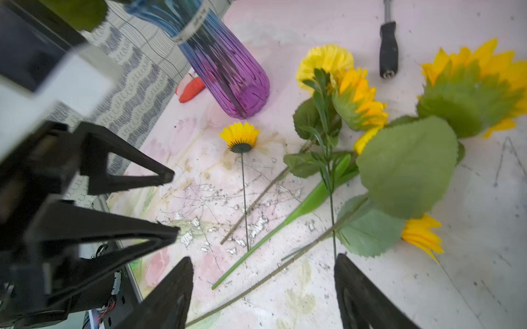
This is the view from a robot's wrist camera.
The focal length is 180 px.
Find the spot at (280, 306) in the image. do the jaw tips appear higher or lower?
Higher
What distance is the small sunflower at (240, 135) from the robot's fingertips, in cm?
22.9
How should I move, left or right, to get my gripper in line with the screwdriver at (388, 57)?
right
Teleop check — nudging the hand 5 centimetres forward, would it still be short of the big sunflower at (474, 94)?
Yes
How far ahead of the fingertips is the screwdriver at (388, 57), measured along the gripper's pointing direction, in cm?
21.9
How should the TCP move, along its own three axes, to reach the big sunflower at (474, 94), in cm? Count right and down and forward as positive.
[17.5, -6.6, 9.7]
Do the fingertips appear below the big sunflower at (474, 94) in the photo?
Yes
